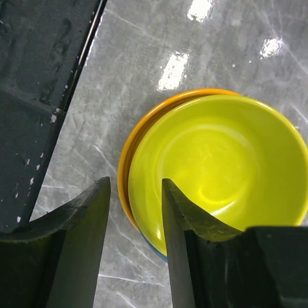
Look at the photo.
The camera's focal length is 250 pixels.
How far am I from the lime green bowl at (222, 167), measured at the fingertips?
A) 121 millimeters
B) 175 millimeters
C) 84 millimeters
C) 84 millimeters
